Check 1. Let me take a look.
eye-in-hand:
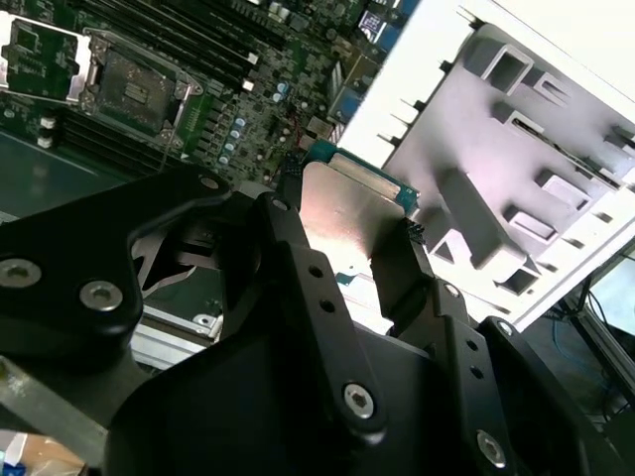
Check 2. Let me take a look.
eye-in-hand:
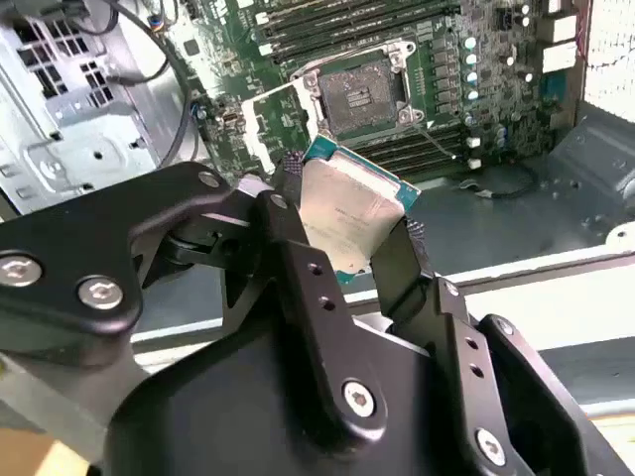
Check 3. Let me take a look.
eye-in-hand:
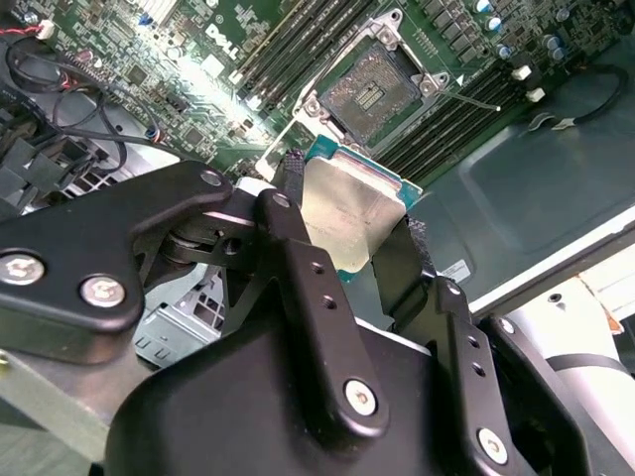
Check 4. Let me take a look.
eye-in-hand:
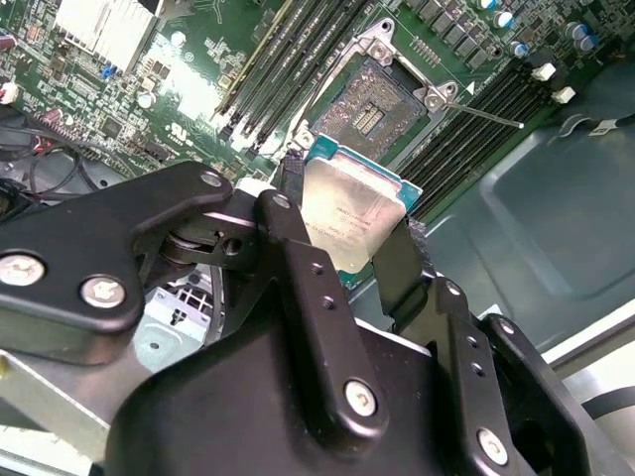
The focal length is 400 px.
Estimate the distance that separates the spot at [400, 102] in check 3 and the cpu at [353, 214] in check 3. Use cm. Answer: That's roughly 18.1 cm.
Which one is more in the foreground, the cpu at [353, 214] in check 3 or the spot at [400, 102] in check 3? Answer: The nearer one is the cpu at [353, 214] in check 3.
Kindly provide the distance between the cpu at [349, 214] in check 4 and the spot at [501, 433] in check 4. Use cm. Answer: Estimated: 8.8 cm.
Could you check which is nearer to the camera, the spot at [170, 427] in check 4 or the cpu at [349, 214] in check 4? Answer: It looks like the spot at [170, 427] in check 4 is nearer.
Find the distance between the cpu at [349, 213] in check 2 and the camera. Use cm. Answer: Maybe 14.2 cm.
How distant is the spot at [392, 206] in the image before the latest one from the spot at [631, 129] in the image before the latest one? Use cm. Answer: About 16.9 cm apart.
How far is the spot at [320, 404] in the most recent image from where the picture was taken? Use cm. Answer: 6.0 cm, roughly.
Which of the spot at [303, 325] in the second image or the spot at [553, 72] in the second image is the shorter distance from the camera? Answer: Pretty sure it's the spot at [303, 325] in the second image.
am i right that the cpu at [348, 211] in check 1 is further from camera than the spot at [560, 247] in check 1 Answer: no
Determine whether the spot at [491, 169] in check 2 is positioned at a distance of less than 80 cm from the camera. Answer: yes
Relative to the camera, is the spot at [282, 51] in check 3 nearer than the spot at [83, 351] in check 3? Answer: no
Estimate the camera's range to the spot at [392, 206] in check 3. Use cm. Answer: 14.5 cm.
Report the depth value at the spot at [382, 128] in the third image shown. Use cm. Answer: I'd say 30.5 cm.
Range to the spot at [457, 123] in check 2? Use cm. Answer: The spot at [457, 123] in check 2 sits about 34.3 cm away.
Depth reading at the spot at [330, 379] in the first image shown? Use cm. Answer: Estimated at 6.3 cm.
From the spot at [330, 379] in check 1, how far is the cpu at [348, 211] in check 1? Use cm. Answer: approx 9.0 cm
